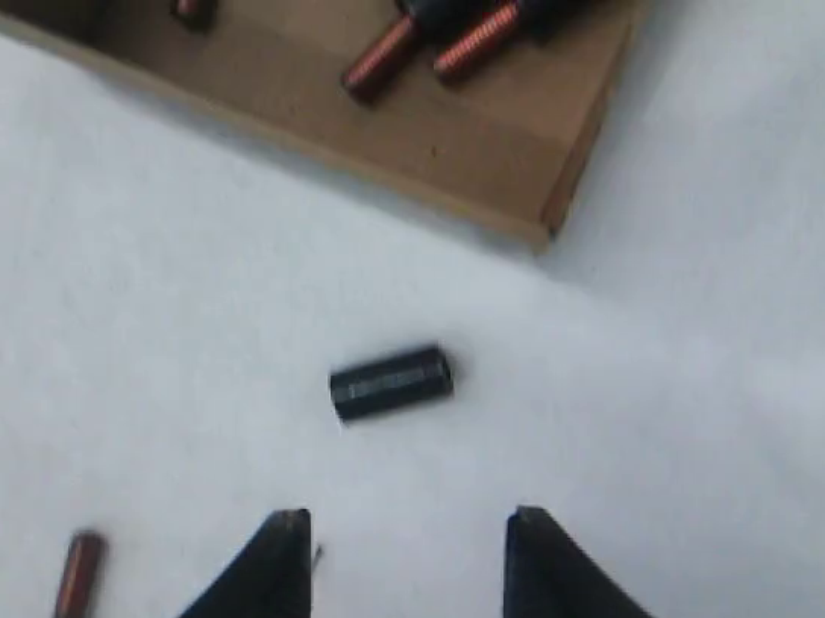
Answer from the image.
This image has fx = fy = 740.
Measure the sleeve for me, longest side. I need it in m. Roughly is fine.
In the real world, the longest dimension of the sleeve is about 0.04 metres.

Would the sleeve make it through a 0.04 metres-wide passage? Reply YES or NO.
YES

